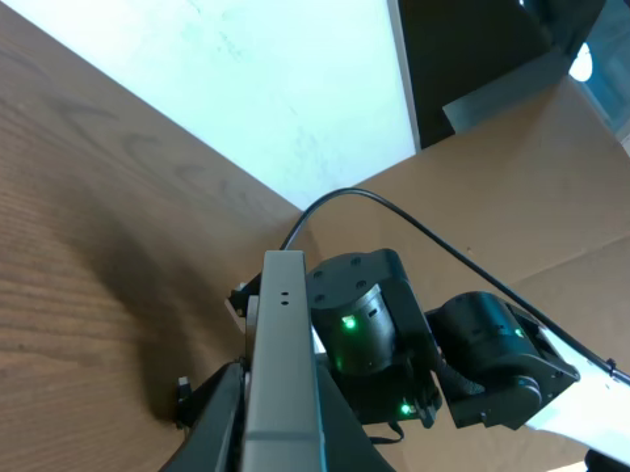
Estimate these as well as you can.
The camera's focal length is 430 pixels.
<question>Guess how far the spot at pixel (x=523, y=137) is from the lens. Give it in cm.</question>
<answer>108.6 centimetres</answer>
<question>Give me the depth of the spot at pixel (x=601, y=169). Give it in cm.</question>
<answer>101.9 centimetres</answer>
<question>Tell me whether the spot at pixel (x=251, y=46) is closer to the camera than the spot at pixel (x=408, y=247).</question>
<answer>yes</answer>
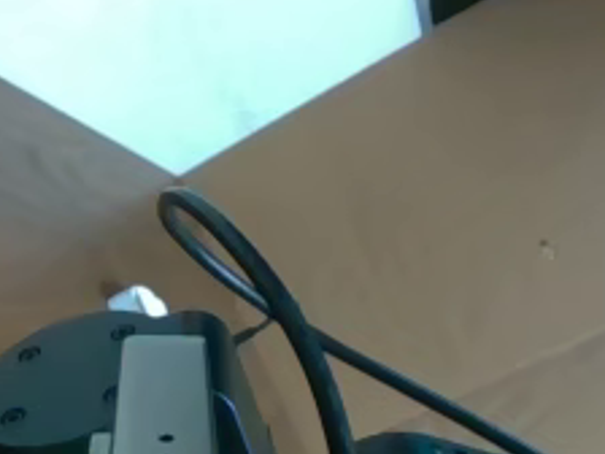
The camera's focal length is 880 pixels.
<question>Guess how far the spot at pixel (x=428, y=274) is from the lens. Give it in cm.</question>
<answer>106.7 centimetres</answer>
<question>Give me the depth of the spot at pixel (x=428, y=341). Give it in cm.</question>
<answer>105.1 centimetres</answer>
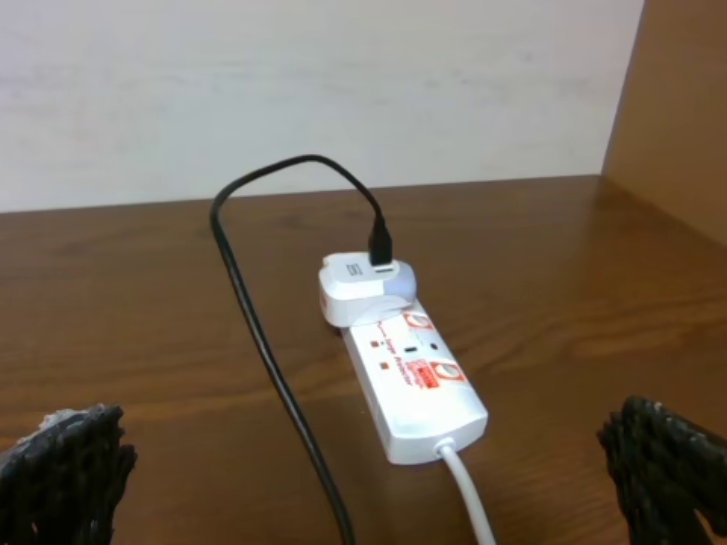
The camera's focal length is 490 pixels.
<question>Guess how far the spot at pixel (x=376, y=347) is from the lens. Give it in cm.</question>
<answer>33.0 centimetres</answer>
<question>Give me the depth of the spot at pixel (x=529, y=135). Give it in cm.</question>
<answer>67.0 centimetres</answer>
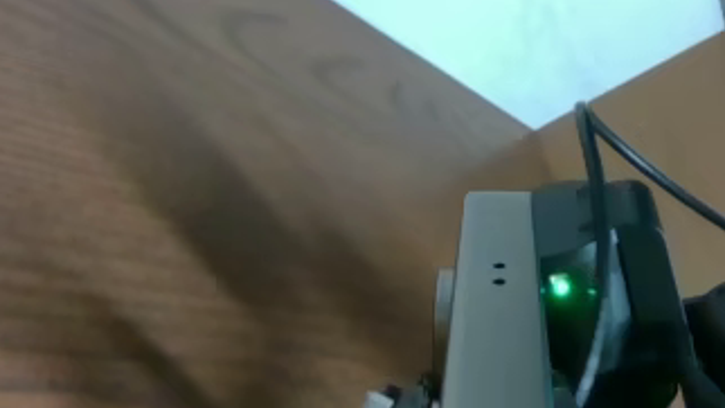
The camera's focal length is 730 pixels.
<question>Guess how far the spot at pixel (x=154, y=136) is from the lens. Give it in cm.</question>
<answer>41.7 centimetres</answer>
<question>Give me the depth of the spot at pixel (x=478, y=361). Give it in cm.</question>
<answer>8.8 centimetres</answer>
